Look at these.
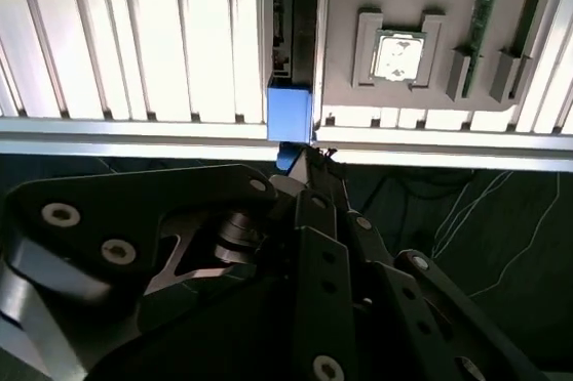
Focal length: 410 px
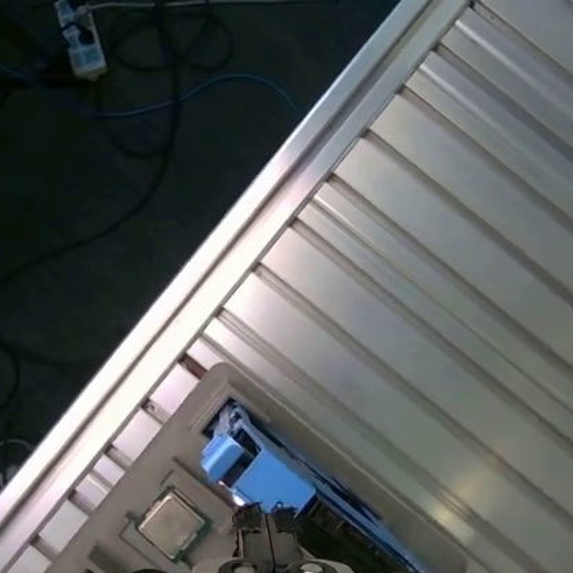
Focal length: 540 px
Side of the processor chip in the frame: left.
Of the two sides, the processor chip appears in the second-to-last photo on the right.
